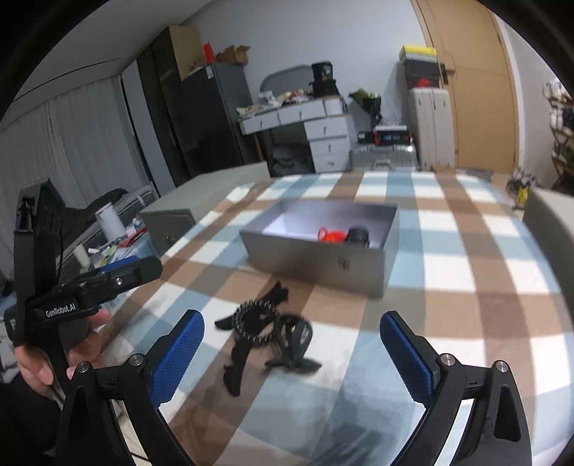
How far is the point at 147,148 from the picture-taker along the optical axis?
2357 millimetres

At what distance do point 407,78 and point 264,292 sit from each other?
6.655ft

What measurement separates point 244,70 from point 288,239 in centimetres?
252.2

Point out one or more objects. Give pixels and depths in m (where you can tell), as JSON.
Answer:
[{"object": "grey box", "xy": [316, 251], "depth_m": 0.225}, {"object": "checked tablecloth", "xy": [448, 251], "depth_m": 0.241}, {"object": "red round badge", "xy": [332, 235], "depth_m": 0.281}, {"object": "long black clip", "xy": [240, 362], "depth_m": 0.182}, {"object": "silver suitcase", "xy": [384, 156], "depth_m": 1.270}, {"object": "spiral hair tie", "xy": [251, 321]}]

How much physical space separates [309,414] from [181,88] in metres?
2.638

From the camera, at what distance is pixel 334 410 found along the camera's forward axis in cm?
13.5

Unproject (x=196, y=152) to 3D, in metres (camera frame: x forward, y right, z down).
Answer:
(2.149, -1.089, -1.090)

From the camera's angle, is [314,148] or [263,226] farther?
[314,148]

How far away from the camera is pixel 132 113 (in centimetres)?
203.8

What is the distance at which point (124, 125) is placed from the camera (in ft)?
7.066

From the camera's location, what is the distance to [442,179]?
0.429 metres

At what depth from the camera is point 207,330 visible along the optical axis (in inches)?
9.12

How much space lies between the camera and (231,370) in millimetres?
177

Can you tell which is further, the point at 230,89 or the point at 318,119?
the point at 230,89

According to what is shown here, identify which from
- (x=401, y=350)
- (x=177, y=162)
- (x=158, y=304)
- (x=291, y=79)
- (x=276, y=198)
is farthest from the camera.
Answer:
(x=177, y=162)

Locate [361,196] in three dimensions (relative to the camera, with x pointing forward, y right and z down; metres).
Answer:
(0.434, 0.142, -0.110)

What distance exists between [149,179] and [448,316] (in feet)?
11.650

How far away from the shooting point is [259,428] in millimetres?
131
